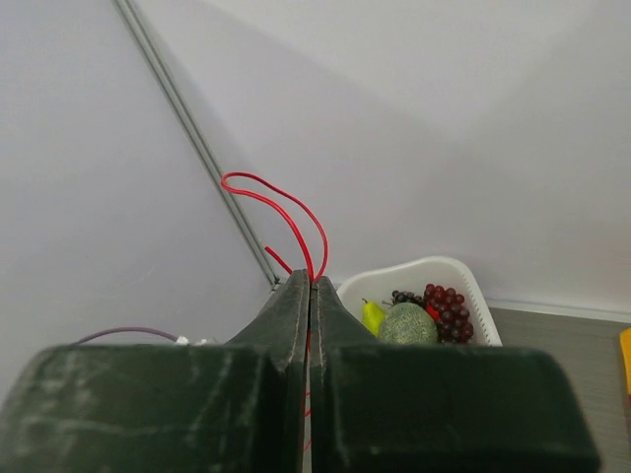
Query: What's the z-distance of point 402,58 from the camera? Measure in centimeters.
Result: approximately 64.6cm
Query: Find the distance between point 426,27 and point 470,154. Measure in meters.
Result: approximately 0.229m
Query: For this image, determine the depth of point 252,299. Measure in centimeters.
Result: approximately 118.2cm
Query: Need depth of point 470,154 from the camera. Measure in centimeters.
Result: approximately 69.5cm
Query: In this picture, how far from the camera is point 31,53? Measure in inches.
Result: approximately 27.5in
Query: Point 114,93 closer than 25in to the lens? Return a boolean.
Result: false
